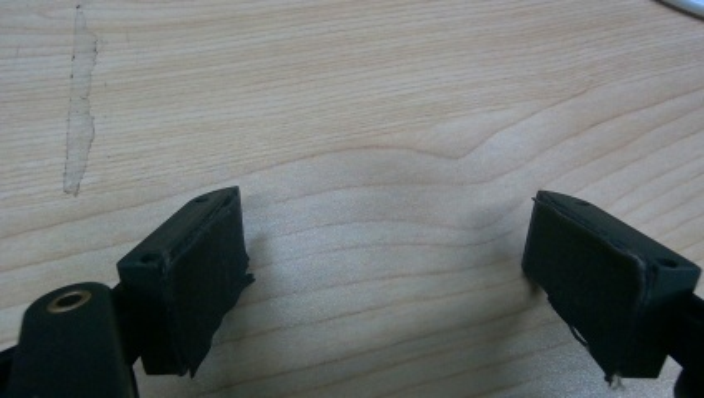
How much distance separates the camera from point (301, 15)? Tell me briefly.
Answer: Maybe 18.1 cm.
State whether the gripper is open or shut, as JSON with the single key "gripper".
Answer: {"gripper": "open"}
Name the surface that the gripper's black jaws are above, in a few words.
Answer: A light wood-grain tabletop
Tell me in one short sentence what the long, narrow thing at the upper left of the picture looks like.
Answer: It looks like a strip of clear tape.
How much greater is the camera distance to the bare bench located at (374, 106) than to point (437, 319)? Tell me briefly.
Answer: Roughly 4.0 cm farther from the camera.
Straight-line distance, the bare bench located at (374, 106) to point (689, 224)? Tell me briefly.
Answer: It comes to 12.4 cm.
